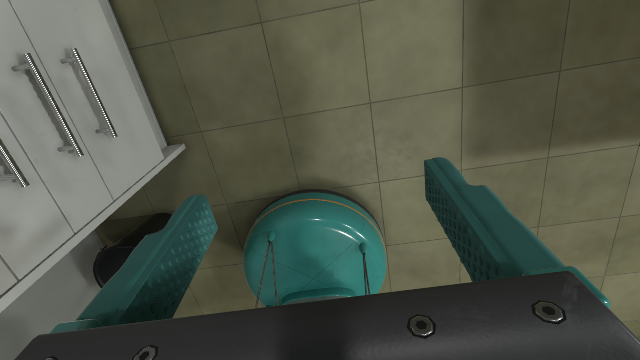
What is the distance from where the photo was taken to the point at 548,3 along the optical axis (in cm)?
94.7

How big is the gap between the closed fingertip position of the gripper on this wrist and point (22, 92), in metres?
0.73

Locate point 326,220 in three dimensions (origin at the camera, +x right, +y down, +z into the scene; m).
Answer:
(0.022, 0.135, 1.081)

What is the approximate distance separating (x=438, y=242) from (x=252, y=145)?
2.750 feet

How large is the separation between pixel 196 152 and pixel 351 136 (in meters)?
0.57

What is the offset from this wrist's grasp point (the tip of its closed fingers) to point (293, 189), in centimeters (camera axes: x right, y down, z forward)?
(-9.9, 2.9, 109.1)

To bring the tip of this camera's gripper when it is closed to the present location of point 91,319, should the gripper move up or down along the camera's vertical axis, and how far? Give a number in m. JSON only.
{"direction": "down", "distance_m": 0.029}

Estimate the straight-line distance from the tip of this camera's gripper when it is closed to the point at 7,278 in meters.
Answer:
0.66

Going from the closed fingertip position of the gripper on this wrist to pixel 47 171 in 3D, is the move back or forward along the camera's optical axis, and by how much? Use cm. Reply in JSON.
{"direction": "forward", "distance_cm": 48.0}

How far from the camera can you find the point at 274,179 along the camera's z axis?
1.23 metres

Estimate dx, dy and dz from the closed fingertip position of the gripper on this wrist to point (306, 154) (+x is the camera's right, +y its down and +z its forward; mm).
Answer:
(-47, -100, 1026)

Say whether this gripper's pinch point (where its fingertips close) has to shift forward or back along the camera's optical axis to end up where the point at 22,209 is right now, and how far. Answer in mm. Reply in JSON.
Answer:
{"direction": "forward", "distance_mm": 423}

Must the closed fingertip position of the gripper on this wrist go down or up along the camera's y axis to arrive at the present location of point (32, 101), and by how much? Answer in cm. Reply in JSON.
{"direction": "up", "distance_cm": 15.8}

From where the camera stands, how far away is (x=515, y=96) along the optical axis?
106.6 centimetres

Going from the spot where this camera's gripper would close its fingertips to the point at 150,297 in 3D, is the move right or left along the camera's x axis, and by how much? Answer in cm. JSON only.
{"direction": "left", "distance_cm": 5.1}

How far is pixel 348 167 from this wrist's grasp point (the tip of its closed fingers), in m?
1.05

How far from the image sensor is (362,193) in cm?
124.3

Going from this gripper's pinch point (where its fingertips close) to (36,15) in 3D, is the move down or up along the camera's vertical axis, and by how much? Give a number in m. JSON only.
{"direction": "up", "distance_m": 0.341}

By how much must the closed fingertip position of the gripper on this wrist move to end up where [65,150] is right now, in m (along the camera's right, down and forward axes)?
(-0.516, -0.067, 0.509)

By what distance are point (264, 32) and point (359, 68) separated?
1.036ft
